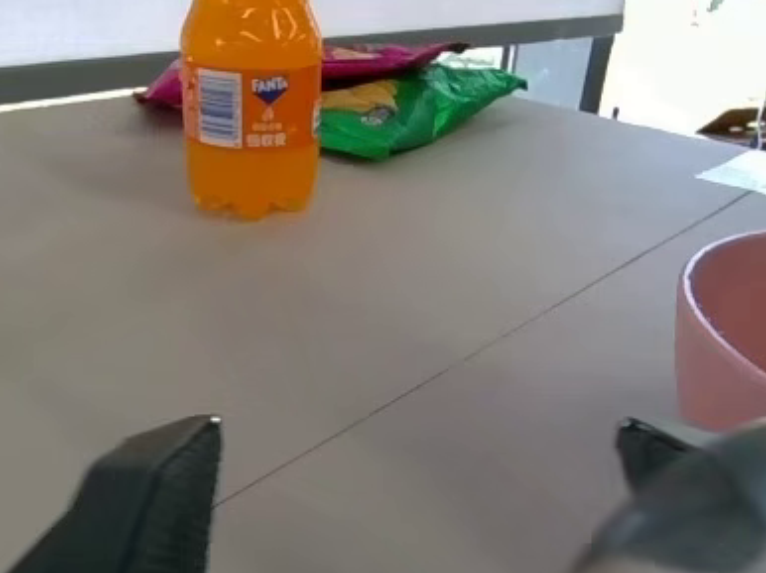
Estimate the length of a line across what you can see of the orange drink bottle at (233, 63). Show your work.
True size ≈ 5.9 cm
Edges: (183, 63), (320, 63)
Size in the image = 320 - 183 = 137 px
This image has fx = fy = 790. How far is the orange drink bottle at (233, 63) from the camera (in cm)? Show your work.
Distance from the camera = focal length * true size / size in the image = 790 * 5.9 / 137 = 34.0 cm
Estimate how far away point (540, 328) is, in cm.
28.5
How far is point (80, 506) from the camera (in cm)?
7.3
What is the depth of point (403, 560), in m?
0.174
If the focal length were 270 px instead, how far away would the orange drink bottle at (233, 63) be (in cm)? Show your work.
Distance from the camera = focal length * true size / size in the image = 270 * 5.9 / 137 = 11.6 cm
